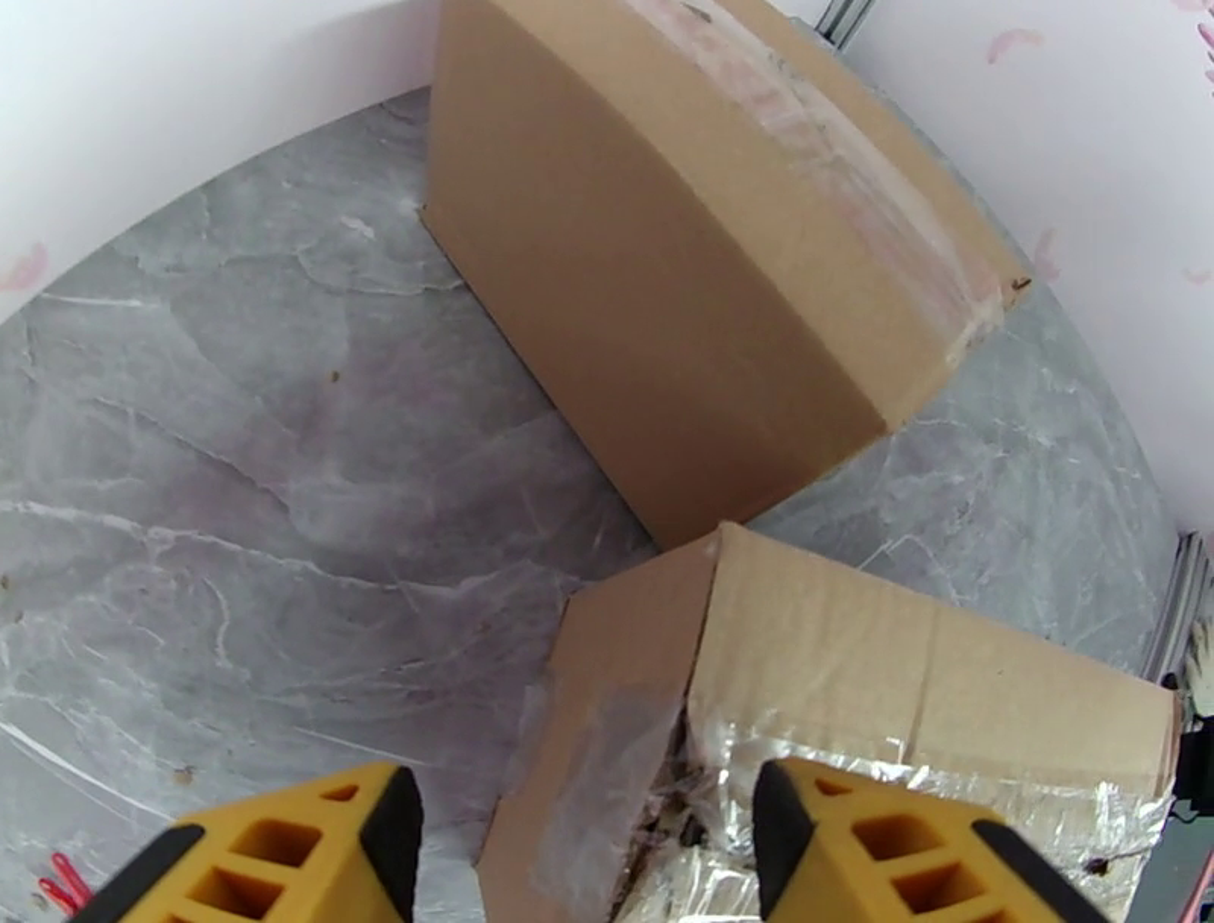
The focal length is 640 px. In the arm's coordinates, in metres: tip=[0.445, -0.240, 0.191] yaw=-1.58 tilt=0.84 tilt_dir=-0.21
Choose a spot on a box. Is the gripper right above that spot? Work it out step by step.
Box: at (730, 264)
Where the gripper would land: (502, 728)
Gap right in the image ≈ 0.041 m
Gap up in the image ≈ 0.122 m
Image right, in the arm's axes = (cos(yaw), sin(yaw)) = (cos(-1.58), sin(-1.58)) = (-0.009, -1.000)
Image up, in the arm's axes = (-sin(yaw), cos(yaw)) = (1.000, -0.009)
Move = gap right · image right + gap up · image up = 0.041 · (-0.009, -1.000) + 0.122 · (1.000, -0.009) = (0.122, -0.042) m
Goal = tip + move = (0.445, -0.240) + (0.122, -0.042) = (0.567, -0.282) m
Distance to move = √(0.122² + (-0.042)²) = 0.129 m
Lined up (within 0.02 m)? 0.129 ≥ 0.02, so no
